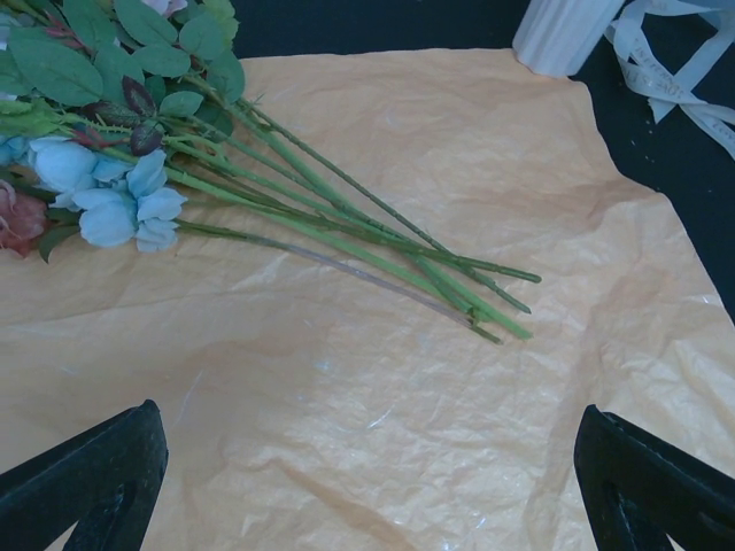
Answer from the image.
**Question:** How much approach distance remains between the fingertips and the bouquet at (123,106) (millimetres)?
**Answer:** 253 millimetres

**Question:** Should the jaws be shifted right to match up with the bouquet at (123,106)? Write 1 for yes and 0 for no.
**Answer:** 0

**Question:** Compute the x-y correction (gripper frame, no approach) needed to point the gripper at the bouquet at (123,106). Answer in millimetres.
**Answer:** 173 millimetres left, 46 millimetres up

